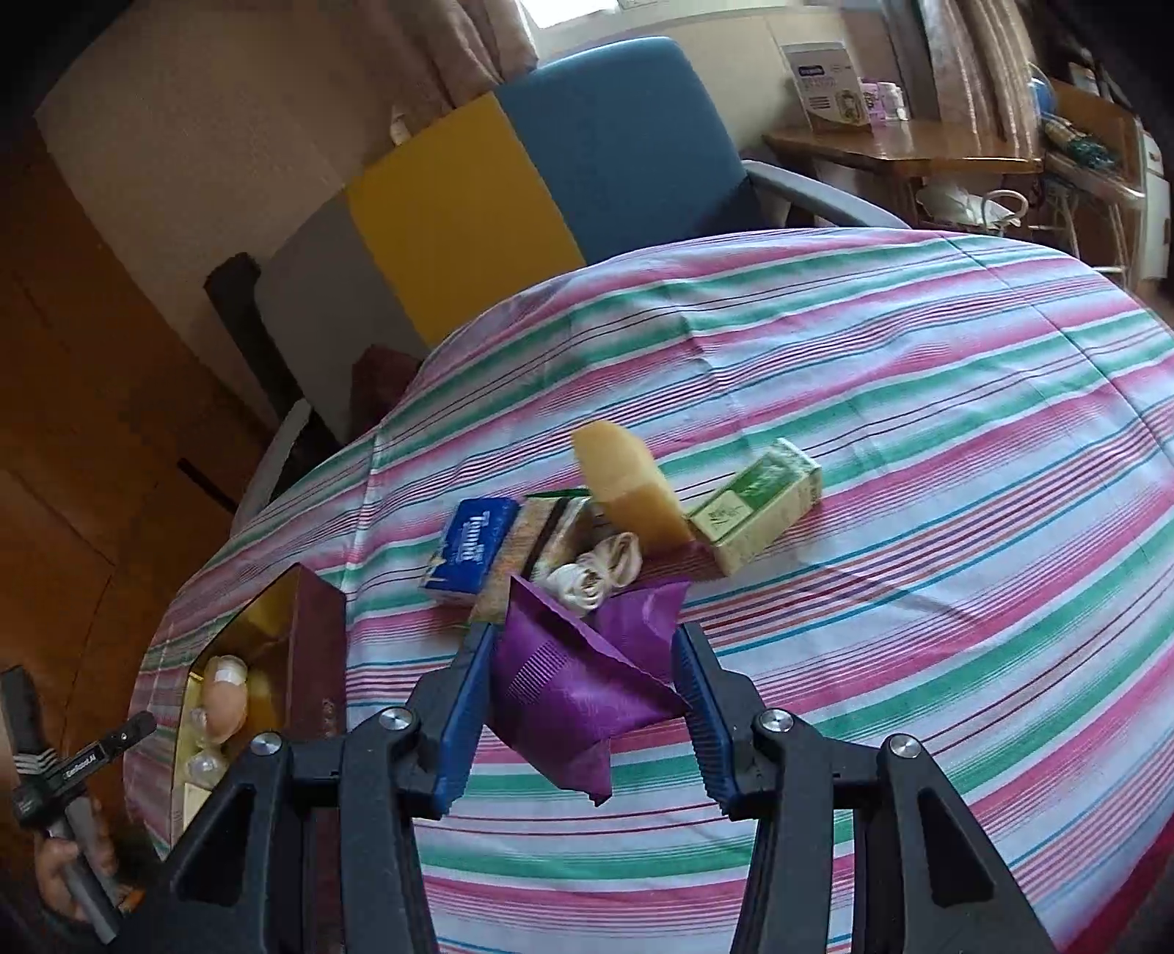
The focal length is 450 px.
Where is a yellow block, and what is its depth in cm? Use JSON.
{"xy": [632, 478], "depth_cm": 22.2}
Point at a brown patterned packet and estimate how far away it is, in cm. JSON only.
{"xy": [544, 544], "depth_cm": 25.4}
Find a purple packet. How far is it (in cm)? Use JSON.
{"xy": [566, 690], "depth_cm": 10.2}
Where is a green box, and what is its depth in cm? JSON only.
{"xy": [756, 507], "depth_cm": 20.9}
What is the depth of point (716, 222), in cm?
70.5
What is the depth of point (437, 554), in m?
0.288
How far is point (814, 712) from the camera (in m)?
0.166
